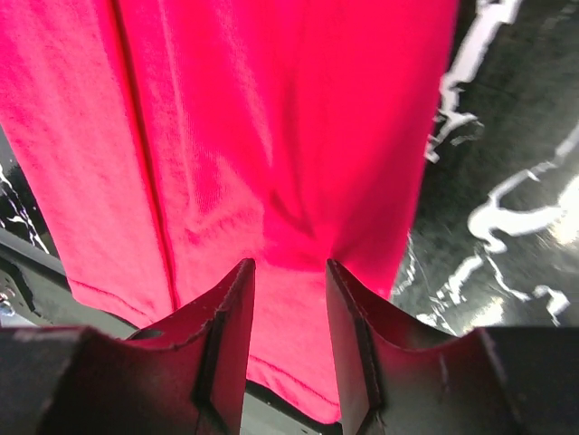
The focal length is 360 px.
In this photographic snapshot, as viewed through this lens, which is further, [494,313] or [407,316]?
[494,313]

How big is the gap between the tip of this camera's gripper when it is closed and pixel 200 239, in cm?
5.8

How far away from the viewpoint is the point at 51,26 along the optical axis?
0.149m

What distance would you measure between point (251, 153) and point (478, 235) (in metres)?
0.090

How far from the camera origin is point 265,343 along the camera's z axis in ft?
0.695

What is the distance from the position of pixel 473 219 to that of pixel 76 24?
0.172 metres

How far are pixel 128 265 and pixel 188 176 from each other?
0.104 meters

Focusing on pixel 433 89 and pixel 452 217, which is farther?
pixel 452 217

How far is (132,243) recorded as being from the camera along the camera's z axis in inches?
8.42

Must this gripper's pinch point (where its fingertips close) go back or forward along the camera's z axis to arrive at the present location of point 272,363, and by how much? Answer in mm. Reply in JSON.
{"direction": "forward", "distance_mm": 71}

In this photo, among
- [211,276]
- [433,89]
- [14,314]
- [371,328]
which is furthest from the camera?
[14,314]

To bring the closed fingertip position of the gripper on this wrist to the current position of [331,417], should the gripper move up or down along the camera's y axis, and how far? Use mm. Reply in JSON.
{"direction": "down", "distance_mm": 98}

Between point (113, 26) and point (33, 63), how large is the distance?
0.059 metres

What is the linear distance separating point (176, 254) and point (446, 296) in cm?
14.1

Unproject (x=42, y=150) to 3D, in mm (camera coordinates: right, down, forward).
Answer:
(-145, -41, 202)

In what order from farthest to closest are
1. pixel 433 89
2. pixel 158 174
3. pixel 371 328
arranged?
pixel 158 174
pixel 433 89
pixel 371 328

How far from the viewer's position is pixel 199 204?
0.556ft

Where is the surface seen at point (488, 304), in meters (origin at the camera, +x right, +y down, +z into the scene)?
(0.077, 0.033, 0.139)

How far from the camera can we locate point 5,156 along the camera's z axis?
0.756ft

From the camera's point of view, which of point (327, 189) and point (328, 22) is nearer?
point (328, 22)

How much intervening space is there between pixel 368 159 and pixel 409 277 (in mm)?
56

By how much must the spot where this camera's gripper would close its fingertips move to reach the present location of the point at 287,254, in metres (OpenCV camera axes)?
(-0.001, -0.004, 0.014)

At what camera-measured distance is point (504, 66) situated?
0.095 meters

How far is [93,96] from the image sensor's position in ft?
0.529

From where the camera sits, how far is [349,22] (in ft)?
0.336

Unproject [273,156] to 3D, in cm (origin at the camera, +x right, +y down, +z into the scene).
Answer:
(-0.8, -2.6, 14.0)

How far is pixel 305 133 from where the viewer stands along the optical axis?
130mm
